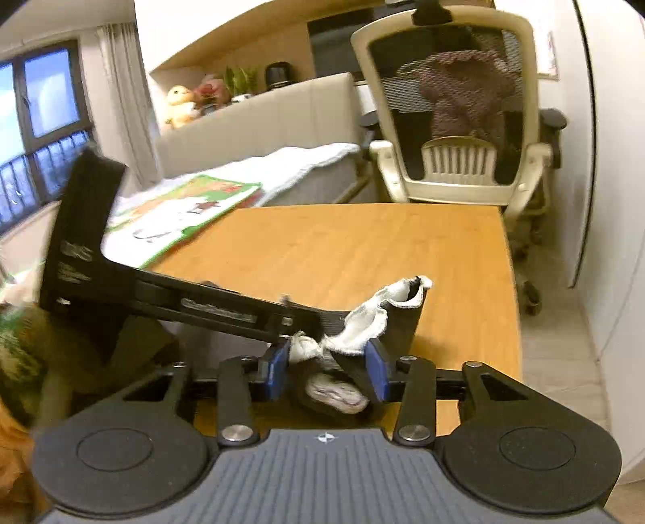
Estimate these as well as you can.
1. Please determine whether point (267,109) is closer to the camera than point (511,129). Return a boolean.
False
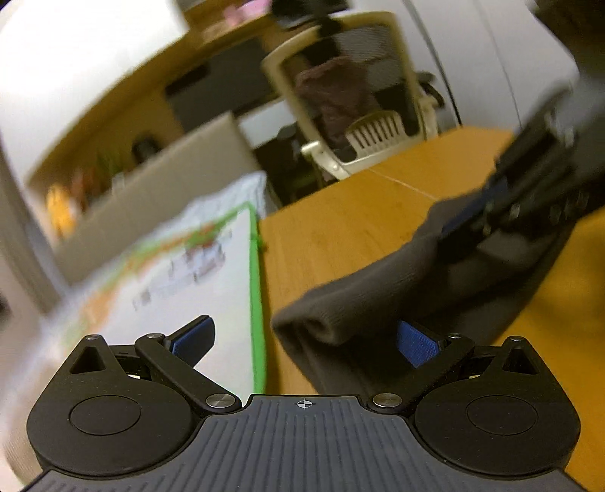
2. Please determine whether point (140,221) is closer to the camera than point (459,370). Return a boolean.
False
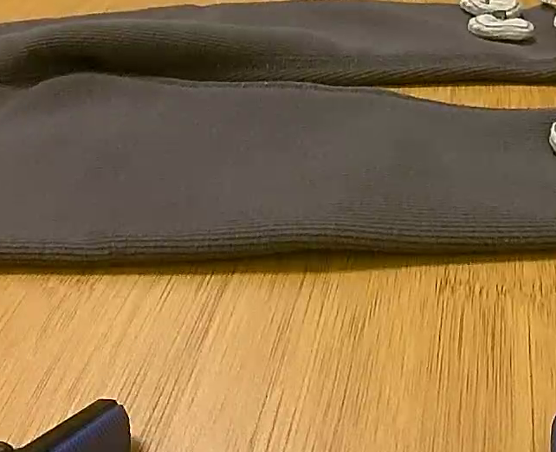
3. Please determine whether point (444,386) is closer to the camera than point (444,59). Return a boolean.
True
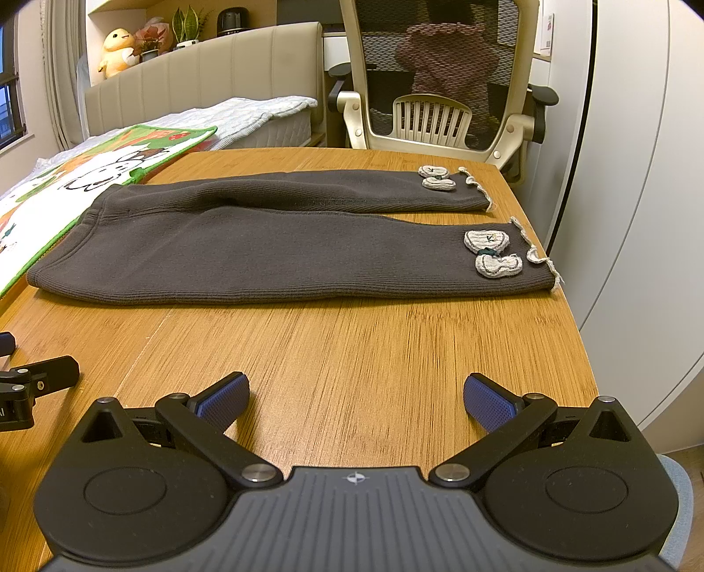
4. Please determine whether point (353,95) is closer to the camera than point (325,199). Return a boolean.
False
